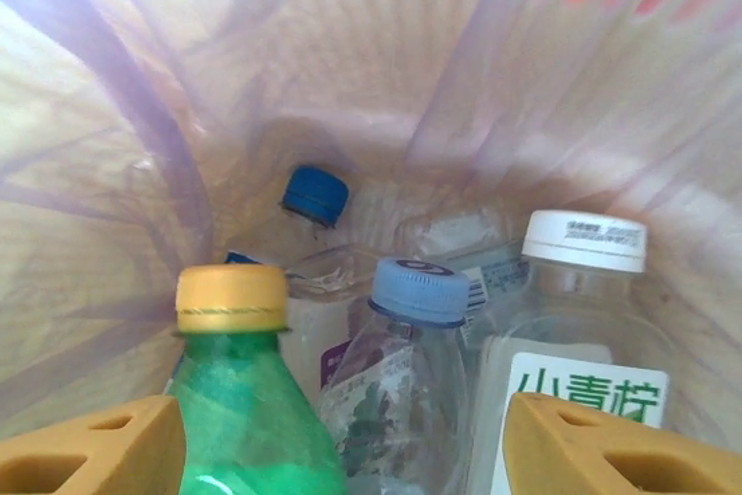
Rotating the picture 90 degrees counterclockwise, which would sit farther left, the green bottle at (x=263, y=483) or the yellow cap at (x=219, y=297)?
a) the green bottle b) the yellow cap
b
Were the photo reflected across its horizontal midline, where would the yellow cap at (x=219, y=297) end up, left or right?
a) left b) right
a
